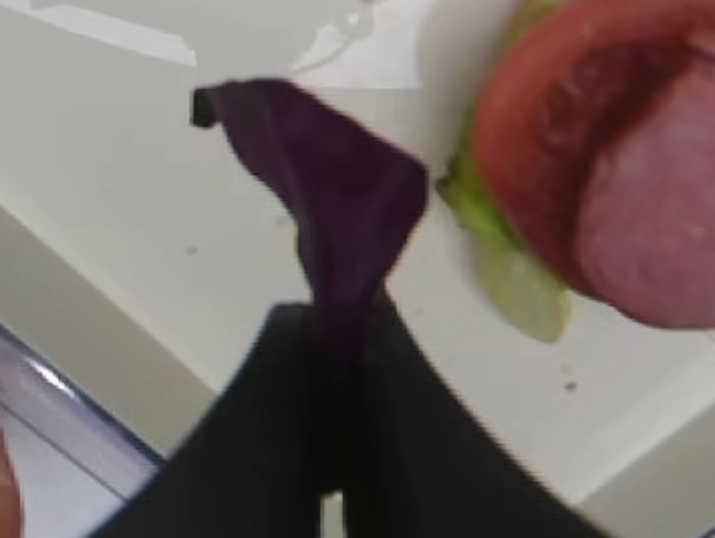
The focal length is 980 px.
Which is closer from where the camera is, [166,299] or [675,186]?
[675,186]

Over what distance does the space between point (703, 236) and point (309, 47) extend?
0.088m

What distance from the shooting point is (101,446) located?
0.709 feet

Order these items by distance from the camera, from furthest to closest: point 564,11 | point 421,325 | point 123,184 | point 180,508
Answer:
point 421,325 → point 123,184 → point 564,11 → point 180,508

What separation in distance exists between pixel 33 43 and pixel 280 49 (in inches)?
2.03

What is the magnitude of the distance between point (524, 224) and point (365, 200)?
0.283 feet

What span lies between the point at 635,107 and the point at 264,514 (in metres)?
0.128

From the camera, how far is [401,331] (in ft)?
0.362

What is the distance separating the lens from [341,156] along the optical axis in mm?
121

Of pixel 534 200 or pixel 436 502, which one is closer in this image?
pixel 436 502

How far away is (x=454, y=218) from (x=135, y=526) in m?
0.165

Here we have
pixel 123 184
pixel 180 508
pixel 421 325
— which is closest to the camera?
pixel 180 508

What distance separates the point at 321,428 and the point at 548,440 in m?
0.173

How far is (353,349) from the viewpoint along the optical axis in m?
0.106

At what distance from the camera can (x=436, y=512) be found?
7.5 centimetres

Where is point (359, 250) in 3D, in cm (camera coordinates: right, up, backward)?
(0.0, 0.2, -11.6)

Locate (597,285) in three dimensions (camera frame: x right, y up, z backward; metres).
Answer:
(0.047, -0.003, -0.196)

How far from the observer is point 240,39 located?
20.5 cm

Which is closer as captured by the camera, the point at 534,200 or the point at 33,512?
the point at 534,200

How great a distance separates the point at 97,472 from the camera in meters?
0.220

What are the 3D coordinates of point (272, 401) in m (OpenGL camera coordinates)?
(-0.008, -0.012, -0.094)

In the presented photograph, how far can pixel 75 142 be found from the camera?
21.1 centimetres

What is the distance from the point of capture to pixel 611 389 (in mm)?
260
